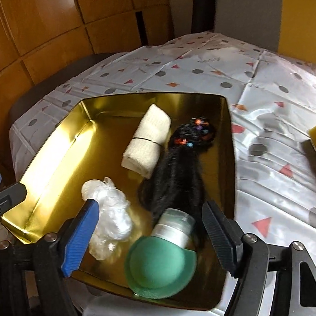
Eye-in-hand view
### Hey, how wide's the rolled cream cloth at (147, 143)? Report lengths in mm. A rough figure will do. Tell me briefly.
About 41 mm across.

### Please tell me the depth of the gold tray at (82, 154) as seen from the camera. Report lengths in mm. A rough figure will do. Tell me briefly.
Around 291 mm.

